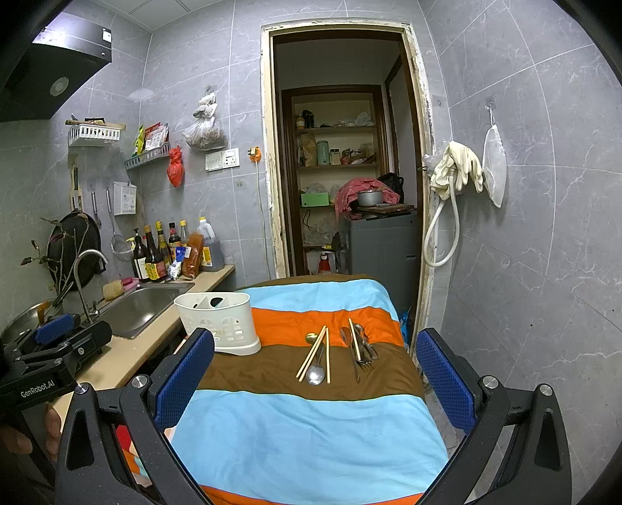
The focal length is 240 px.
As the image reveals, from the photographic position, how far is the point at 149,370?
1.607ft

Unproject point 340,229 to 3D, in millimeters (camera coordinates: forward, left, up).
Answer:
(1815, -211, 249)

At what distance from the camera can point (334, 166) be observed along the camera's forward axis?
7.008 feet

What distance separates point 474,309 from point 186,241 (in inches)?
53.03

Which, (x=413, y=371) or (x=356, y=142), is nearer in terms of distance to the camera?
(x=413, y=371)

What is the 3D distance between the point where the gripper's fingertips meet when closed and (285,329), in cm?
47.3

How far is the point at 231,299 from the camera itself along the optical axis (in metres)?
0.51

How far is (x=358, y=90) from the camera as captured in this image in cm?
182.5

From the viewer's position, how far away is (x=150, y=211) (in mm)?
1054

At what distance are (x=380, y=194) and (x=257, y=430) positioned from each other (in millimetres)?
1623

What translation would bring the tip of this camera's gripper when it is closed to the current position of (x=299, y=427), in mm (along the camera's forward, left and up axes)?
(165, 20, -210)

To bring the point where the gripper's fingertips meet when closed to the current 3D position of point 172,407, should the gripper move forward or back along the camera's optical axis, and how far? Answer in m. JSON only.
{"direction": "back", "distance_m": 0.066}

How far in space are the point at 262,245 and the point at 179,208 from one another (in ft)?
1.56

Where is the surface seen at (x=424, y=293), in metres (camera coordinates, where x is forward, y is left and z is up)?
(1.118, -0.568, -0.161)

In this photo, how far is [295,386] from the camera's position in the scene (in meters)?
0.38

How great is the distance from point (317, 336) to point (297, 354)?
0.07 meters

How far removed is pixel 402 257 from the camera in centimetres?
144.7

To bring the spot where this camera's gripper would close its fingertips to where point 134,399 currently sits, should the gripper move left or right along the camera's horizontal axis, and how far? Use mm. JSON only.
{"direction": "left", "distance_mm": 60}

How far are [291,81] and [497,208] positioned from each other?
7.063 feet

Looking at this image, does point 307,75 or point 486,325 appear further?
point 307,75

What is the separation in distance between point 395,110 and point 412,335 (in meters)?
1.77

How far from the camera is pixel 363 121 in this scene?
1967 mm

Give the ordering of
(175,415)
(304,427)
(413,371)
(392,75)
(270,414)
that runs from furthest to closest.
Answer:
1. (392,75)
2. (413,371)
3. (270,414)
4. (304,427)
5. (175,415)

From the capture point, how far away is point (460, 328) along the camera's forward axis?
0.92 metres

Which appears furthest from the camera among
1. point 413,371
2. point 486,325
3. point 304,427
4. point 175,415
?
point 486,325

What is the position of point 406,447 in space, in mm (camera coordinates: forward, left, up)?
(244, -133, -264)

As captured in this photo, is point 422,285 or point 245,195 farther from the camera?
point 422,285
